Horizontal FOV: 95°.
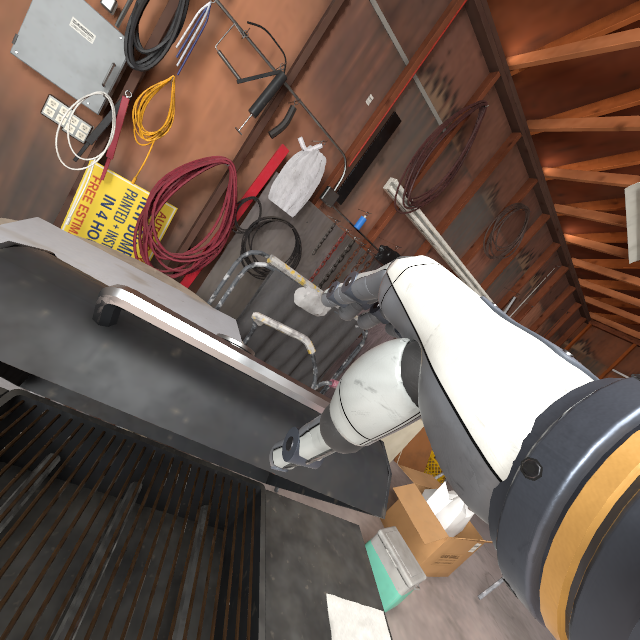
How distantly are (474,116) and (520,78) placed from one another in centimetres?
45.2

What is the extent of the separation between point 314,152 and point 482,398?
2.115m

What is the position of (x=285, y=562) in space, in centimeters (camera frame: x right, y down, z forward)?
(-6.9, 48.3, 58.4)

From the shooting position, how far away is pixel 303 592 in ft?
1.828

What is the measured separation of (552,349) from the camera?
7.5 cm

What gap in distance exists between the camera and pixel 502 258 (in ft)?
10.852

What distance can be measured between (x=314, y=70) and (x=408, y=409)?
2.389 m

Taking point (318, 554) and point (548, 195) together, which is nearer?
point (318, 554)

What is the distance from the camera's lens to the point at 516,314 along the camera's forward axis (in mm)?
4350

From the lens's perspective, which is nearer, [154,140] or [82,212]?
[154,140]

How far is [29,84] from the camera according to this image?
55.94 inches

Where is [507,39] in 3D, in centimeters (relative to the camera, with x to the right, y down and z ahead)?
(142.1, -212.6, 222.1)

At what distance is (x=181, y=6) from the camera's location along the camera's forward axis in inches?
53.64

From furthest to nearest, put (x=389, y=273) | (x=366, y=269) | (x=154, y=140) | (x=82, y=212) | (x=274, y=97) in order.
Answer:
(x=366, y=269) > (x=274, y=97) > (x=82, y=212) > (x=154, y=140) > (x=389, y=273)

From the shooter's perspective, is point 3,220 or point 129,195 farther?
point 129,195

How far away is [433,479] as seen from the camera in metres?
2.641

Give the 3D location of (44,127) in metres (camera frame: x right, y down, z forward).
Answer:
(-1.420, -0.992, 1.510)

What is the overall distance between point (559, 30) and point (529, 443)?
330.0 cm

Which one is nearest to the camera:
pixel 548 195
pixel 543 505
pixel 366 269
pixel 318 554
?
pixel 543 505

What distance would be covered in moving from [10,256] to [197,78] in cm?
193.4

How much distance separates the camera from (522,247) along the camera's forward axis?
11.383 feet

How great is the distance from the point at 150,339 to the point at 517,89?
349.9 centimetres

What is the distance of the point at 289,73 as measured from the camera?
1.751 m
